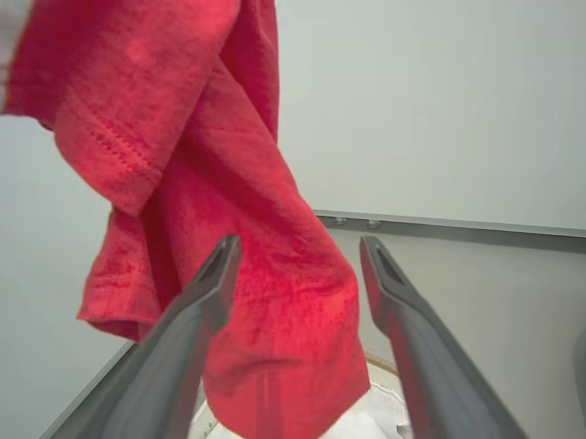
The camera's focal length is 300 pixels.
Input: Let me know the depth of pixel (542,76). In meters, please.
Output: Estimated at 0.49 meters.
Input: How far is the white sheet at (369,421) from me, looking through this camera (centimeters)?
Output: I'd estimate 37 centimeters.
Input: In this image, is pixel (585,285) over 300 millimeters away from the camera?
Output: yes
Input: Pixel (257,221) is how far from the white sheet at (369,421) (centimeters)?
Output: That's roughly 36 centimeters.
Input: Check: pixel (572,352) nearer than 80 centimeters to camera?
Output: yes
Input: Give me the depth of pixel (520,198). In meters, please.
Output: 0.61 meters.
